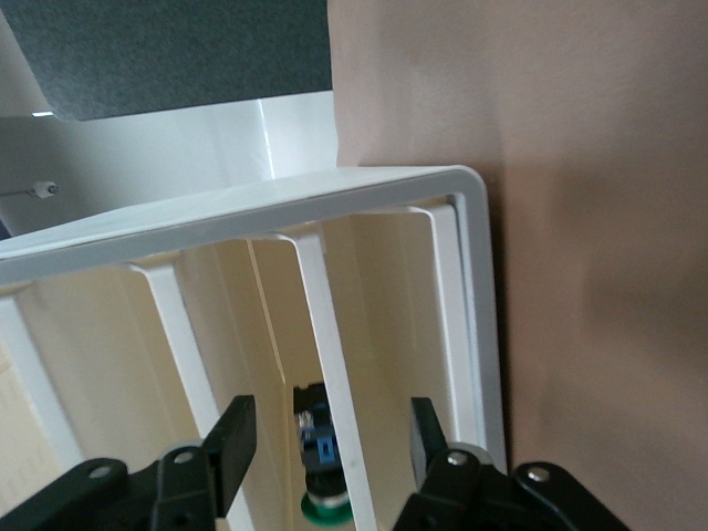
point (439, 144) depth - 26.4 cm
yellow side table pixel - yellow side table not found
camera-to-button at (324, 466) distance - 24.3 cm
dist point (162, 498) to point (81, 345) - 15.9 cm
